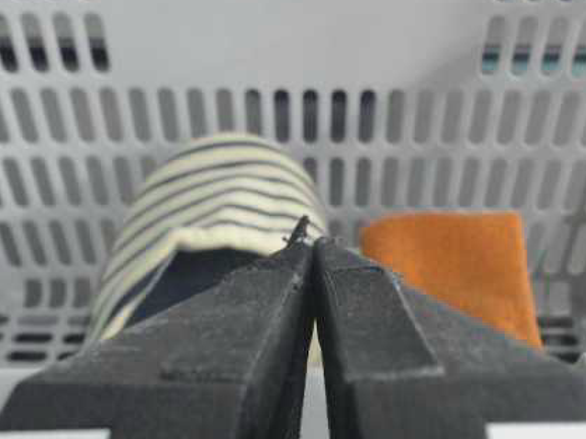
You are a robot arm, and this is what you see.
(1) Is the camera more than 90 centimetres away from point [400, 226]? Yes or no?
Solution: No.
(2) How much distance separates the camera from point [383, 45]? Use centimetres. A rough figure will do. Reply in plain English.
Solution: The camera sees point [383, 45] at a depth of 45 centimetres.
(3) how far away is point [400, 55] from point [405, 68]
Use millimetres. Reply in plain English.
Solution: Measured point to point, point [405, 68] and point [400, 55] are 8 millimetres apart.
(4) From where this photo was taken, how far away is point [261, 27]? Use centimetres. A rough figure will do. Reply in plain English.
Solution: In this image, the depth of point [261, 27] is roughly 45 centimetres.
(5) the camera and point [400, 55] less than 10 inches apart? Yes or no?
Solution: No.
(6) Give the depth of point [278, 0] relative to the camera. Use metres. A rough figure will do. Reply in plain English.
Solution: Point [278, 0] sits 0.44 metres from the camera.
